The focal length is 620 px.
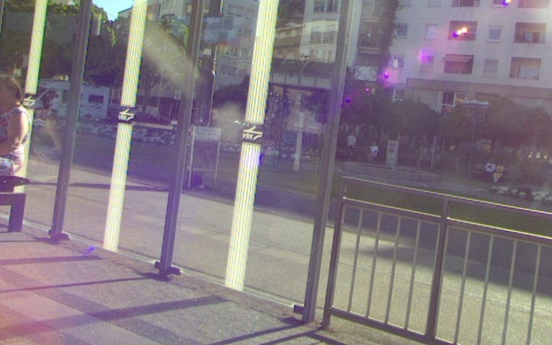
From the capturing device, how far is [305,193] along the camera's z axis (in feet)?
45.6

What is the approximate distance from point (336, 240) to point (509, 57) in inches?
1818

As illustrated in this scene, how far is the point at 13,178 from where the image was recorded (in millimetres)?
5629

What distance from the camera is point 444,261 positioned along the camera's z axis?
329 inches

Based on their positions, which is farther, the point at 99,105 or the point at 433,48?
the point at 433,48

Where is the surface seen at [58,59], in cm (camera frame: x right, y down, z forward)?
(-1529, -767, 4376)

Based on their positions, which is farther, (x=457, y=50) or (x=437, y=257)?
(x=457, y=50)

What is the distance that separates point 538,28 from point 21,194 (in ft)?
170

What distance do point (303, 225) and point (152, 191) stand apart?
10.1 feet

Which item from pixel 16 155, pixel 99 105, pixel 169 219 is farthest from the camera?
pixel 99 105

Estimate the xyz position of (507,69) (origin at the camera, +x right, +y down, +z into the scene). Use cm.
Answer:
(1923, -816, 4995)

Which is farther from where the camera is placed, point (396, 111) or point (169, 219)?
point (396, 111)

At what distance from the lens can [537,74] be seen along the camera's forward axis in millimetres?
48754

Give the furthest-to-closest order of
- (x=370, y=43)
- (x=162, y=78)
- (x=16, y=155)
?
1. (x=162, y=78)
2. (x=370, y=43)
3. (x=16, y=155)

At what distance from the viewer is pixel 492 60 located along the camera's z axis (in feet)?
166

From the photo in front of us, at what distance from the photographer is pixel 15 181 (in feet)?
18.1

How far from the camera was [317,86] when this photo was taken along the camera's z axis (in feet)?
113

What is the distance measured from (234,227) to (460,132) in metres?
26.3

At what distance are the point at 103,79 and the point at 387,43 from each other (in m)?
24.9

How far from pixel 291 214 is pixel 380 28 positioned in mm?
47516

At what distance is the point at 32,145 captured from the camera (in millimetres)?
5888

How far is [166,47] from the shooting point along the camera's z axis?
7726 cm

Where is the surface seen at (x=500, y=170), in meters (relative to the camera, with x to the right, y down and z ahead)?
(11.40, -0.08, 30.88)
